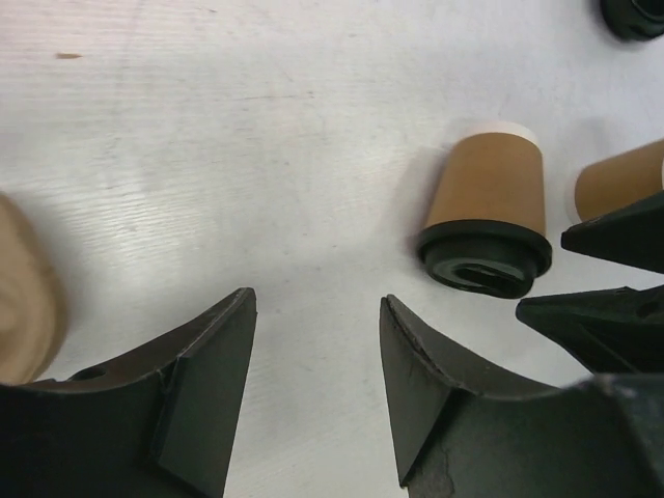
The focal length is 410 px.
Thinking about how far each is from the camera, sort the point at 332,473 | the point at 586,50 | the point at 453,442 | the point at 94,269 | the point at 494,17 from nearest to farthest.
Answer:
the point at 453,442
the point at 94,269
the point at 332,473
the point at 494,17
the point at 586,50

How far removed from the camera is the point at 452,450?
0.063m

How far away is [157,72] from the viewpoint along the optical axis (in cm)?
24.7

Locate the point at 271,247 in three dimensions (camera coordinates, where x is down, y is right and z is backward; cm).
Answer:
(-0.4, -3.9, -27.1)

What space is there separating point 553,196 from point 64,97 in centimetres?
38.7

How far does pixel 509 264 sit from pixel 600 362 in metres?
0.071

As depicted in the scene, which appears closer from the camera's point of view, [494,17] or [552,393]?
[552,393]

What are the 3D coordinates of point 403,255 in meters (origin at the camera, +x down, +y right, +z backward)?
(0.002, 0.055, -0.310)

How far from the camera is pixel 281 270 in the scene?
0.273m

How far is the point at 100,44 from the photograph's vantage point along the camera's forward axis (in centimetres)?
23.6

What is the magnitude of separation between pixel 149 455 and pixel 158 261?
0.194 m

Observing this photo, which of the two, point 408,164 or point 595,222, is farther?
point 408,164

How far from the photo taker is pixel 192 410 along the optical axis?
0.086 m

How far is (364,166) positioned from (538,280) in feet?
0.638

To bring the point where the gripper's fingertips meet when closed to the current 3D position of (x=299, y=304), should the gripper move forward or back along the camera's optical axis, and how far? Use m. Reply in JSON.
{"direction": "forward", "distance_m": 0.128}

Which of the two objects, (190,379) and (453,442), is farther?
(190,379)

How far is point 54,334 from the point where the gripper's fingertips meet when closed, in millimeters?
114

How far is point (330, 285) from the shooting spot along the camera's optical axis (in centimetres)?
28.6

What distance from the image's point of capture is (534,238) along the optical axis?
24.8cm

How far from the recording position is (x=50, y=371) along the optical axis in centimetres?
22.1

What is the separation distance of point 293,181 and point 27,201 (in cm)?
15.3

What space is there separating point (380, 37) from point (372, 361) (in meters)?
0.244

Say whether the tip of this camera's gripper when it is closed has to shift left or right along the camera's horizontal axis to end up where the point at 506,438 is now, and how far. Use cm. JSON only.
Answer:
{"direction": "right", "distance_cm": 2.6}

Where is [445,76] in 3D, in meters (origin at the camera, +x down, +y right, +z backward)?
(-0.145, 0.095, -0.332)

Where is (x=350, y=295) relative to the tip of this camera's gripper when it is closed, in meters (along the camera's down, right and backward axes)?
(0.012, 0.019, -0.142)

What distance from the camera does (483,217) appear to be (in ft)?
0.819

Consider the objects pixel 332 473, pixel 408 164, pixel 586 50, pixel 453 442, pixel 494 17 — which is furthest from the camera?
pixel 586 50
